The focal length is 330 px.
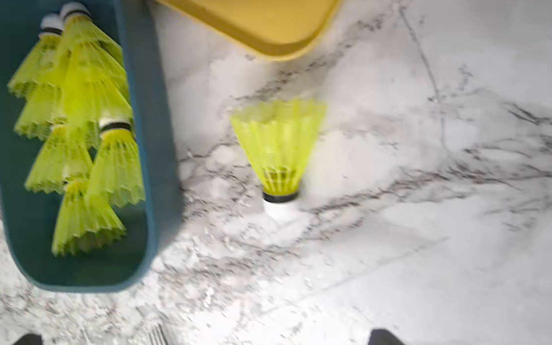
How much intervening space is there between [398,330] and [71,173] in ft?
0.908

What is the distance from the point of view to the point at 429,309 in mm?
248

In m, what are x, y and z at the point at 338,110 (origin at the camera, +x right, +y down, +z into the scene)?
(0.041, -0.041, 0.247)

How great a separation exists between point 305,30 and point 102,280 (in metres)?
0.232

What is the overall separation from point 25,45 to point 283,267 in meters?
0.300

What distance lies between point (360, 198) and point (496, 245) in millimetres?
78

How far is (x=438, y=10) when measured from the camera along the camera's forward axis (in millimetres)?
230

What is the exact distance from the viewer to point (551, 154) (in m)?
0.227

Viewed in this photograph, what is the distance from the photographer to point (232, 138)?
0.267m

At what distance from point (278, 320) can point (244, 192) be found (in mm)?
98

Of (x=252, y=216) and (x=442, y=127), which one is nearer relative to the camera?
(x=442, y=127)

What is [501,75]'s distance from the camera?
0.745 feet

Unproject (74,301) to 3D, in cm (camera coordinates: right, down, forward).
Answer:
(-21.9, 13.2, 32.4)

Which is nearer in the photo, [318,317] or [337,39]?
[337,39]

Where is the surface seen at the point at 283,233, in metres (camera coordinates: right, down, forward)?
(0.003, 0.044, 0.265)

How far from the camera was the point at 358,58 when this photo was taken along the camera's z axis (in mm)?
241

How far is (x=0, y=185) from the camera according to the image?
0.249m

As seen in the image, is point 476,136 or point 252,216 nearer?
point 476,136

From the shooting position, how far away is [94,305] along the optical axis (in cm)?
31.8

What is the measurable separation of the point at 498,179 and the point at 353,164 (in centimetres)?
8.0

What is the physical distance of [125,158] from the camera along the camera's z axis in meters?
0.242
